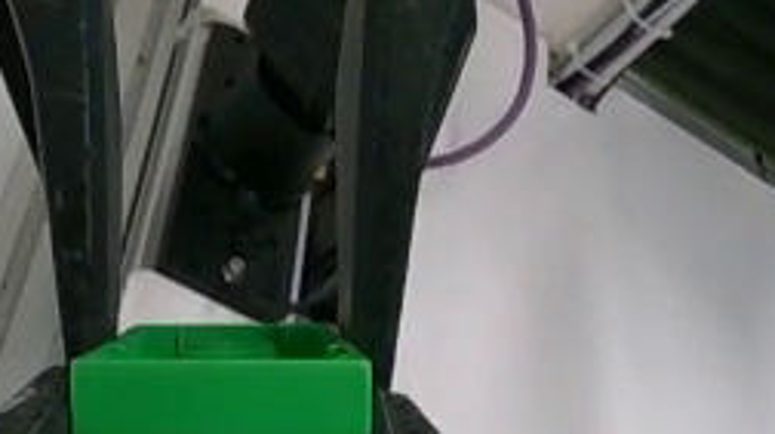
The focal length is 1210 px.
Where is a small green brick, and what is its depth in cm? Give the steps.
Pixel: (167, 386)
Opposite edges: (72, 386), (370, 386)
Size in the image = 370 - 72 = 298 px
Physical size ~ 3.2 cm
Distance = focal length * physical size / size in the image = 1210 * 3.2 / 298 = 13.0 cm
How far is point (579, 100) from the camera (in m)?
0.91
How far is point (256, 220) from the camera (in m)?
0.62
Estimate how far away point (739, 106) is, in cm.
348.5
